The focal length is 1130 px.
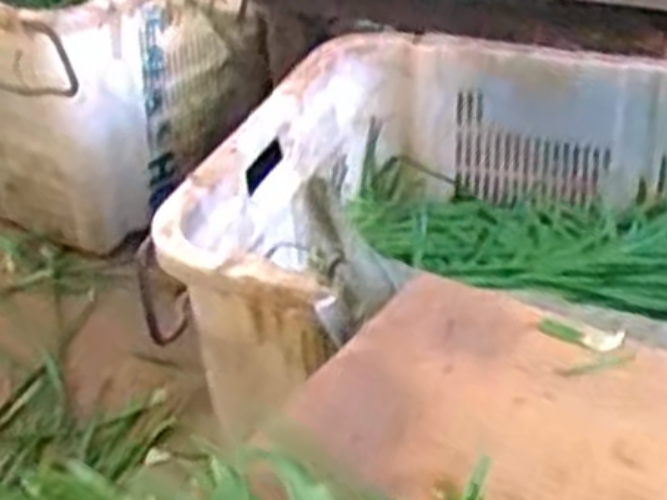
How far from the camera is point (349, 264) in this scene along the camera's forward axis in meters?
0.786

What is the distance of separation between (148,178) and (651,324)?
0.785 meters

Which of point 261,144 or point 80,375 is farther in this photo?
point 80,375

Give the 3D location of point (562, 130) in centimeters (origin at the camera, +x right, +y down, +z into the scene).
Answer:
(23.3, -12.1, 113.1)

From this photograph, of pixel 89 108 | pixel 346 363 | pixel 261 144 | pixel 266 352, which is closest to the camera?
pixel 346 363

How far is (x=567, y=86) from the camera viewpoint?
1.102m

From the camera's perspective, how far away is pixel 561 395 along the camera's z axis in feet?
2.131

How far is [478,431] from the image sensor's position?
2.063 feet

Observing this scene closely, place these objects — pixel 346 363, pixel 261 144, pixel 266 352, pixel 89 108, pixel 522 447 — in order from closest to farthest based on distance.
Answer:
1. pixel 522 447
2. pixel 346 363
3. pixel 266 352
4. pixel 261 144
5. pixel 89 108

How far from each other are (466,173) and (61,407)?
1.602 feet

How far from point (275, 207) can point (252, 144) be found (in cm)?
7.0

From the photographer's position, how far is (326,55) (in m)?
1.133

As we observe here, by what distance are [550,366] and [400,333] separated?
0.306 feet

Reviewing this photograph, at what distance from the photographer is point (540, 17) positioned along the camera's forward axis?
1.122 m

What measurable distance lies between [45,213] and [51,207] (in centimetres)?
1.6

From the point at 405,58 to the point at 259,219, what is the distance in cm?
24.2

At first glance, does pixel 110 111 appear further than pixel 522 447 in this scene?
Yes

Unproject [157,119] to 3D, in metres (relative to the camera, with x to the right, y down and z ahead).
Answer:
(-0.211, -0.158, 1.359)

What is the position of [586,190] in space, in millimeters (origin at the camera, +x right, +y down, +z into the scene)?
(260, -62, 1147)

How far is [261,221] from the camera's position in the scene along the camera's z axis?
40.69 inches

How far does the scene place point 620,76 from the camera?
3.529 ft

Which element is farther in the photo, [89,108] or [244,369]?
[89,108]

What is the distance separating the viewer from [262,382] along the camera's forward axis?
90.5cm
